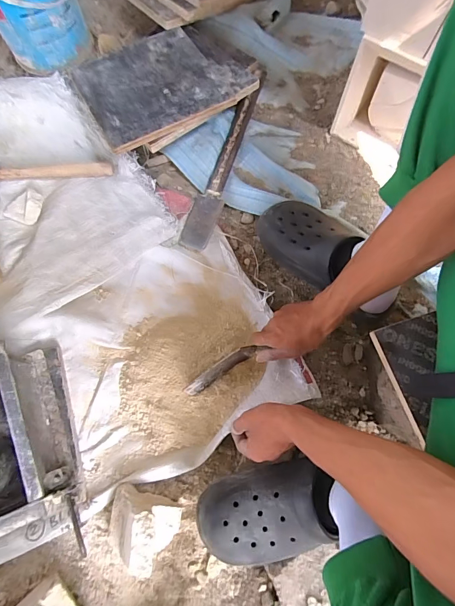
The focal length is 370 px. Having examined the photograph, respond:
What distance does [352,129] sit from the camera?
693mm

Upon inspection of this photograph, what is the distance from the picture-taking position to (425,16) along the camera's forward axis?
47.7 centimetres

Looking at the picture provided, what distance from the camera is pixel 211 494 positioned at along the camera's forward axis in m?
0.490

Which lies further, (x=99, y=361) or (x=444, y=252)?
(x=99, y=361)

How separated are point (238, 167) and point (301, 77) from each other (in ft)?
0.847

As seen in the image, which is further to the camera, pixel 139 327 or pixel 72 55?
pixel 72 55

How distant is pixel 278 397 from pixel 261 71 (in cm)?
64.6

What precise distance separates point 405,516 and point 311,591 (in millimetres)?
285

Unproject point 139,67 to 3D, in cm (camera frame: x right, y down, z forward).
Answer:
(-16.6, -44.6, 69.0)

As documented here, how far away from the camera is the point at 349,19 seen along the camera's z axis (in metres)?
0.810

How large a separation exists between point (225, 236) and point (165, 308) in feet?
0.571

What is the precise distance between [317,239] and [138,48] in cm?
51.6

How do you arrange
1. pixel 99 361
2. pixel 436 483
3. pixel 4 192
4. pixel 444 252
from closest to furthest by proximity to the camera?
pixel 436 483, pixel 444 252, pixel 99 361, pixel 4 192

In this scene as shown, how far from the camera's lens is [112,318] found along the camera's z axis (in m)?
0.638

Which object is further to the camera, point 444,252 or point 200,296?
point 200,296

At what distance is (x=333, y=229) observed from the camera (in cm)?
61.3

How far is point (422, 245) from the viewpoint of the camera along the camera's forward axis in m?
0.367

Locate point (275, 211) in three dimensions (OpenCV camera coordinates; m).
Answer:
(0.082, -0.155, 0.624)

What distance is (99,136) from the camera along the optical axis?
2.352 ft

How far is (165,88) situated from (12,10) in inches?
11.15

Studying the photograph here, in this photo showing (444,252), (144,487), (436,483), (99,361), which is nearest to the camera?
(436,483)

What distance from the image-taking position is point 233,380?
590mm

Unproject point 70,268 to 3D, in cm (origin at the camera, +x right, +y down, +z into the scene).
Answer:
(-27.7, -6.1, 64.7)
